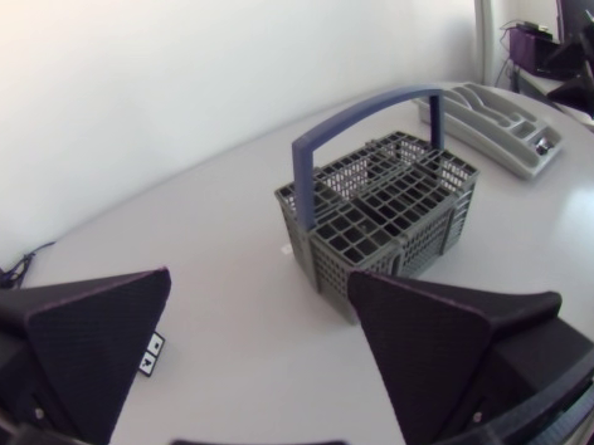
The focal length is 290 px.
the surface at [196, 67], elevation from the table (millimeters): 226
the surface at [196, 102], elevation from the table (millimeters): 147
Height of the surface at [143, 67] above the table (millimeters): 275
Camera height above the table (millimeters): 315
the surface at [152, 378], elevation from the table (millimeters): 0
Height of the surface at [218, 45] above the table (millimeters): 259
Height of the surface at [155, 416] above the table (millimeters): 0
